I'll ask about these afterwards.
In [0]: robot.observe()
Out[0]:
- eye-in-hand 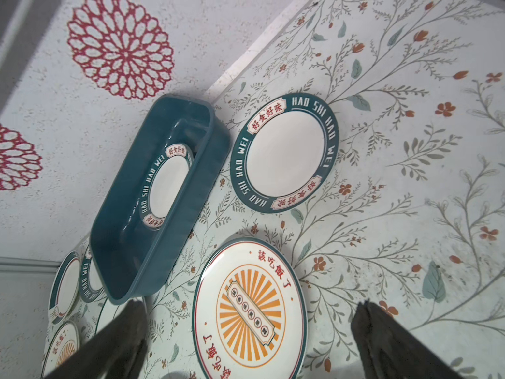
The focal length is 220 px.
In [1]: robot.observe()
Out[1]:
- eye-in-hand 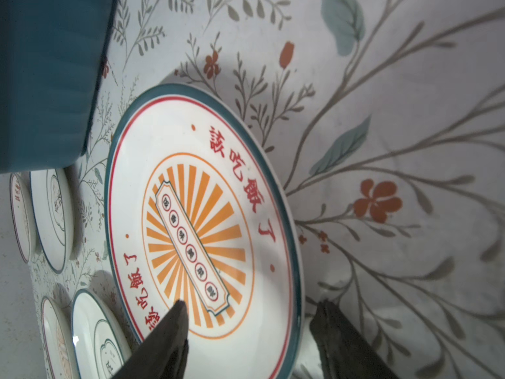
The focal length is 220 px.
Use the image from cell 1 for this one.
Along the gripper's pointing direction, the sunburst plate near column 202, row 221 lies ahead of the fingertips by 5.0 cm.
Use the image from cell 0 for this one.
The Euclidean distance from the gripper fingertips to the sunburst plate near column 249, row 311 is 21.7 cm.
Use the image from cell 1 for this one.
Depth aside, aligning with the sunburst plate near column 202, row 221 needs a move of 3.1 cm left and 1.2 cm up.
